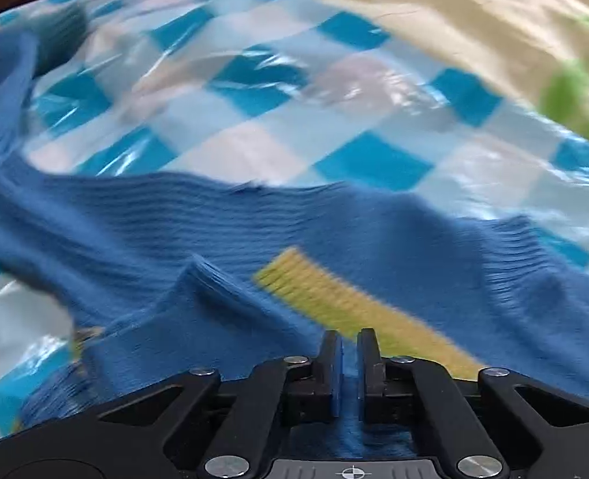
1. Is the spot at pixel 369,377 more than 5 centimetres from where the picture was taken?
Yep
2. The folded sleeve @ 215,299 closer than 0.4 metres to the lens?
Yep
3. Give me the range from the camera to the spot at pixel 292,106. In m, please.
0.278 metres
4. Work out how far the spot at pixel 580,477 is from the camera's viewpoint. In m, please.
0.046 metres
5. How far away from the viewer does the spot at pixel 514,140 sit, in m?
0.255 metres
